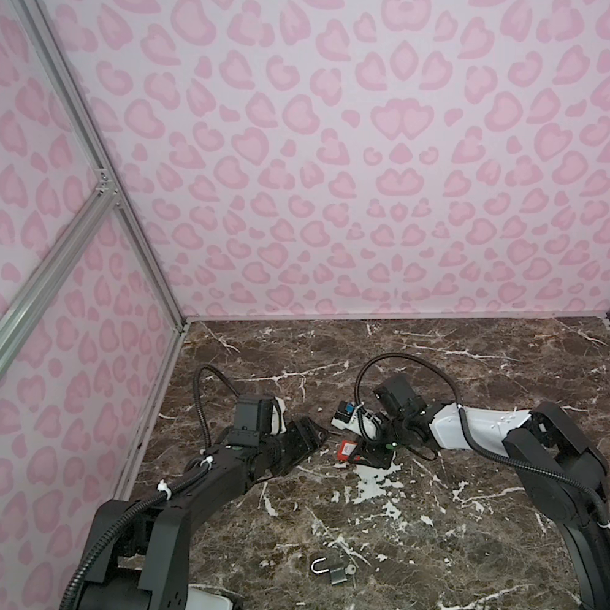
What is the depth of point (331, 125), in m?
0.898
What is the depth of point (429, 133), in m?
0.909
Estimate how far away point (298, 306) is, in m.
1.244
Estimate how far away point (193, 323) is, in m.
1.236
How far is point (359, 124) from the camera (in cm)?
89.9
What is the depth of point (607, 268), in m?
1.162
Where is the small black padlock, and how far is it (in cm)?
(338, 575), 81.1 cm
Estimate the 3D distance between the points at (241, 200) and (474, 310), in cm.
65.6
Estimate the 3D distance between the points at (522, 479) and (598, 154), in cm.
71.9
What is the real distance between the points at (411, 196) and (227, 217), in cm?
41.8
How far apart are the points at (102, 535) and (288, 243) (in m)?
0.783
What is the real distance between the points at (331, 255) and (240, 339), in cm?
32.5
